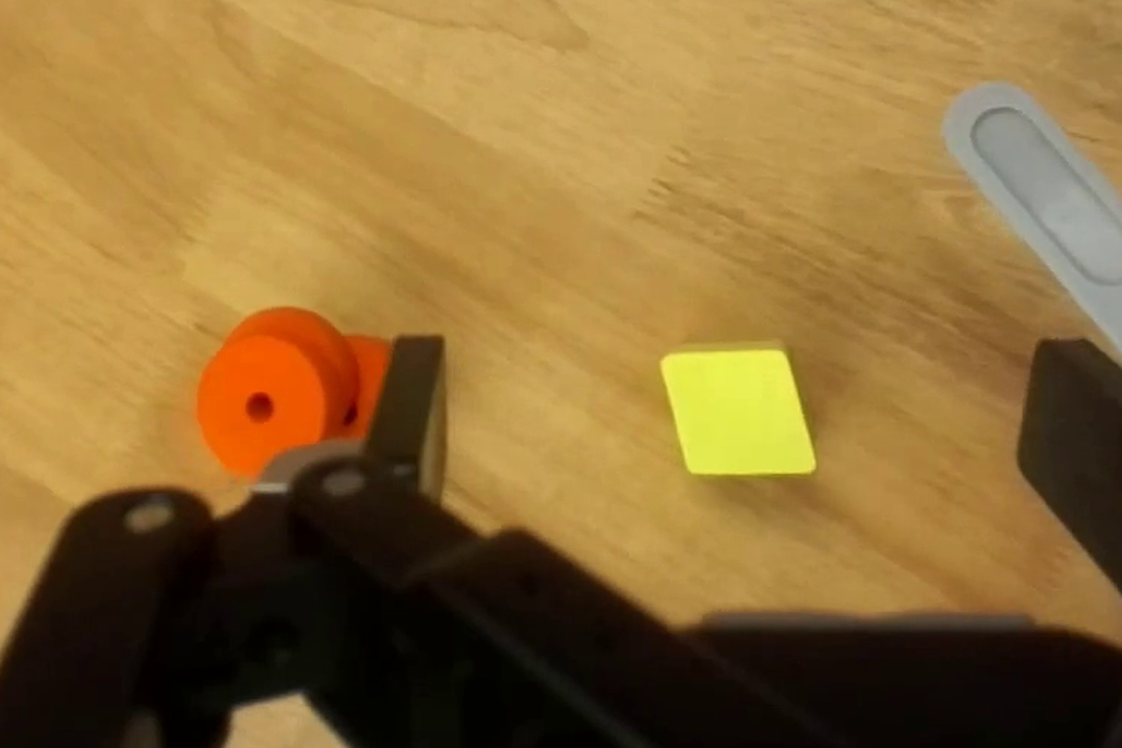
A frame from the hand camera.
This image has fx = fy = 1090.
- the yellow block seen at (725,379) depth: 247 mm.
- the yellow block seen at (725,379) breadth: 28 mm.
